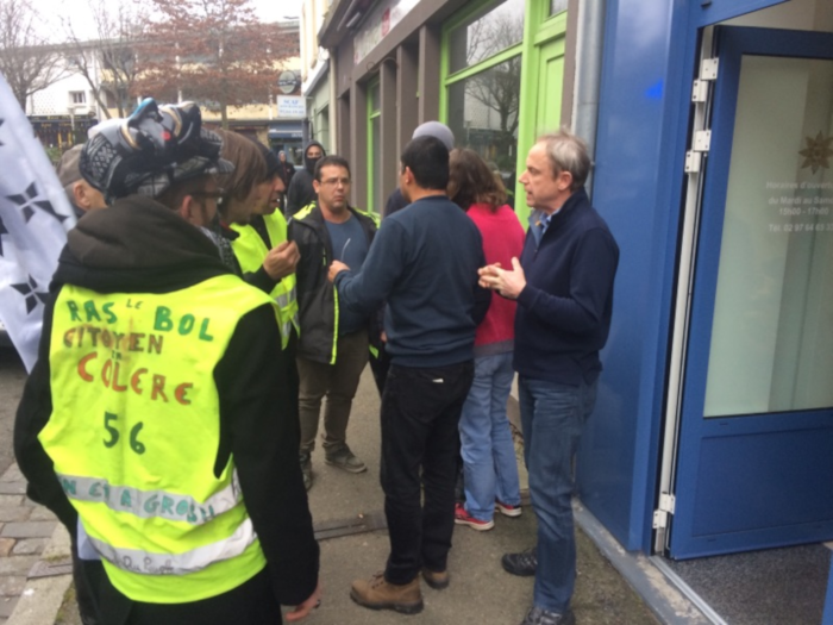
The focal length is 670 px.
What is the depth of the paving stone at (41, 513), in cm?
383.2
